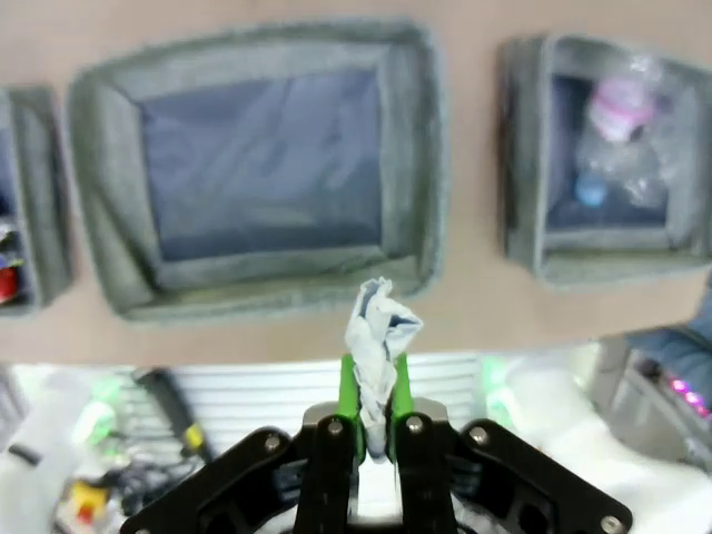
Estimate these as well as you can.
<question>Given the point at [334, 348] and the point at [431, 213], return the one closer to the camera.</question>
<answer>point at [431, 213]</answer>
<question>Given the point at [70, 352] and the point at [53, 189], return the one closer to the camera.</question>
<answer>point at [53, 189]</answer>
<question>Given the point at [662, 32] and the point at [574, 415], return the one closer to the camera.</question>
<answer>point at [662, 32]</answer>
